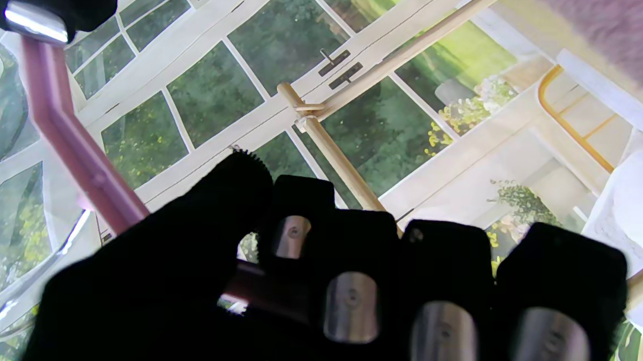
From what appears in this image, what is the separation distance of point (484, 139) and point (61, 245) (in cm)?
80.0

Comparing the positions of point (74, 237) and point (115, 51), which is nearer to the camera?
point (74, 237)

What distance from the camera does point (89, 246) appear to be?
0.592m

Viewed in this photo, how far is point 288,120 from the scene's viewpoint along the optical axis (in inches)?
22.99

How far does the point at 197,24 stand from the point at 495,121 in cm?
66.4

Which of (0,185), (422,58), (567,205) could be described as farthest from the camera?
(0,185)

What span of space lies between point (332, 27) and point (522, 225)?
498mm

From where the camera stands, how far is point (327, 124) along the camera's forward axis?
21.89 inches

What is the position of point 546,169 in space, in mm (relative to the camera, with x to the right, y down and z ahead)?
(349, -18, 459)

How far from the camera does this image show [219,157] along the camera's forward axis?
0.605 meters

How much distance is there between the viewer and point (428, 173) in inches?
19.55

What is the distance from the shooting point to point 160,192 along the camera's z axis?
2.018 feet

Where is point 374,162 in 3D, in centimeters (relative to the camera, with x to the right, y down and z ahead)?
(9.1, -3.0, 51.5)

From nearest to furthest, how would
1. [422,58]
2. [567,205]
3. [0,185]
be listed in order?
1. [567,205]
2. [422,58]
3. [0,185]

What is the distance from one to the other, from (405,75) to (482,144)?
184 mm

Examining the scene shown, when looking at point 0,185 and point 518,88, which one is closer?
point 518,88

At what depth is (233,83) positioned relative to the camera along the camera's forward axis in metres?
0.642

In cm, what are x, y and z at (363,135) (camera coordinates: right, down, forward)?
(7.4, -7.9, 53.3)

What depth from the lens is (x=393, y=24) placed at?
0.585 metres

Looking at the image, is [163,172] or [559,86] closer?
[559,86]

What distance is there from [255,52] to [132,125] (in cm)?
31.5

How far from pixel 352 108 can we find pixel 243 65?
263mm

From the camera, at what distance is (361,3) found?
2.013 feet
